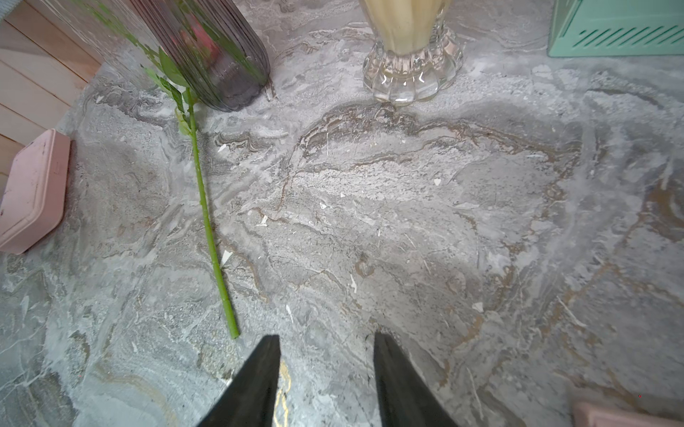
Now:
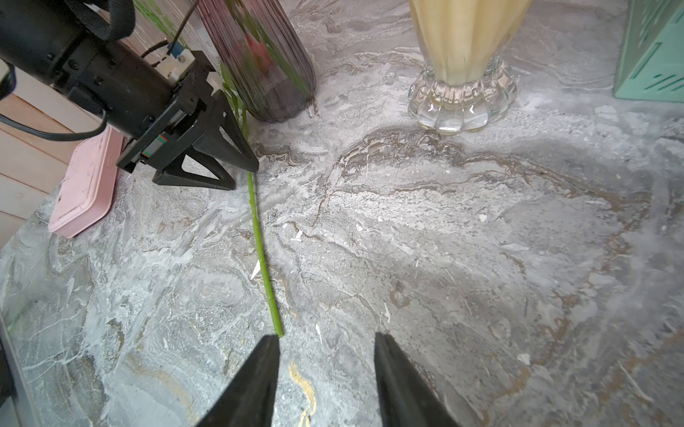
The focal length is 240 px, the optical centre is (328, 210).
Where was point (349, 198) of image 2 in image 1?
[312, 178]
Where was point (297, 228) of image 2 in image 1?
[262, 214]
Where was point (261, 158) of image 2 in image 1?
[221, 147]
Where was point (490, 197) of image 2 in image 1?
[443, 161]
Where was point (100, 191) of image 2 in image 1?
[48, 200]
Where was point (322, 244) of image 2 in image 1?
[287, 226]
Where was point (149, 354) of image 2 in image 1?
[118, 360]
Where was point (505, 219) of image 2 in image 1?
[457, 181]
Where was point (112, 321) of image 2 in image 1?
[75, 334]
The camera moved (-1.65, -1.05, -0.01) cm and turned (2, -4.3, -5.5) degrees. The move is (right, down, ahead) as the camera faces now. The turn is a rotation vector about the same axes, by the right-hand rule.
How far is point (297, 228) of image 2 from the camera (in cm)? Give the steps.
Match in image 1: (262, 214)
Lens distortion: small
With the camera's turn undone = (262, 214) rotated by (-2, 4.3, 5.5) degrees = (280, 217)
Parallax in x = 280 - 297 = -17 px
Pixels from centre = 280 - 328 = -48 px
Depth = (focal length · move right - pixels from centre · move ahead) / parallax = (240 · (-1.65) - (-48) · (-0.01)) / (-17) = (-396 - 0.48) / (-17) = -396.48 / (-17) = 23.3 cm
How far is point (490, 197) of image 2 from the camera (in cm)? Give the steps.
Match in image 1: (443, 161)
Lens distortion: small
With the camera's turn undone = (443, 161) rotated by (-2, 4.3, 5.5) degrees = (469, 180)
Parallax in x = 469 - 490 = -21 px
Pixels from centre = 469 - 328 = 141 px
Depth = (focal length · move right - pixels from centre · move ahead) / parallax = (240 · (-1.65) - 141 · (-0.01)) / (-21) = (-396 - (-1.41)) / (-21) = -394.59 / (-21) = 18.8 cm
